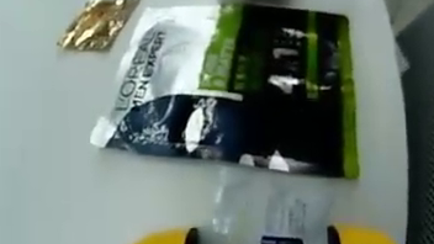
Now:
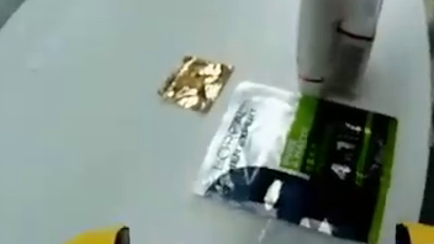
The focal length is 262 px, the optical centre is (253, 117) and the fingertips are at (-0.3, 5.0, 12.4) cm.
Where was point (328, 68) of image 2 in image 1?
out of view
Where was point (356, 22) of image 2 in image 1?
out of view
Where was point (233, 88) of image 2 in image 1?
[139, 17]
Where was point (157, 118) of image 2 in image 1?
[56, 71]
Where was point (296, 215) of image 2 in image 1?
[232, 151]
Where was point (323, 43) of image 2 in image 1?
out of view
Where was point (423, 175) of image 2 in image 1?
[397, 85]
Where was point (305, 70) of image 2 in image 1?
out of view
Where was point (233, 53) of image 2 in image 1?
out of view
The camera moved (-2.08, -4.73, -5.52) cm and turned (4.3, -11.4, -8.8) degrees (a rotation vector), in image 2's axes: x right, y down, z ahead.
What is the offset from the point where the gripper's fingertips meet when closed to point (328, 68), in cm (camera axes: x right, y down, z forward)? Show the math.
Match in image 1: out of view, so can't triangulate
Depth ≈ 20.2 cm
Right of the camera ≈ 6.0 cm
Down from the camera ≈ -3.9 cm
Offset = (right, down, depth) − fingertips = (6.0, -3.9, 20.2) − (-0.3, 5.0, 12.4) = (6.3, -8.9, 7.8) cm
Is that point where the fingertips would close? no
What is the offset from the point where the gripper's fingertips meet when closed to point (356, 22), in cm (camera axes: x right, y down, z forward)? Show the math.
Match in image 1: out of view, so can't triangulate
Depth ≈ 16.3 cm
Right of the camera ≈ 7.2 cm
Down from the camera ≈ -6.6 cm
Offset = (right, down, depth) − fingertips = (7.2, -6.6, 16.3) − (-0.3, 5.0, 12.4) = (7.5, -11.6, 3.9) cm
Is that point where the fingertips would close? no
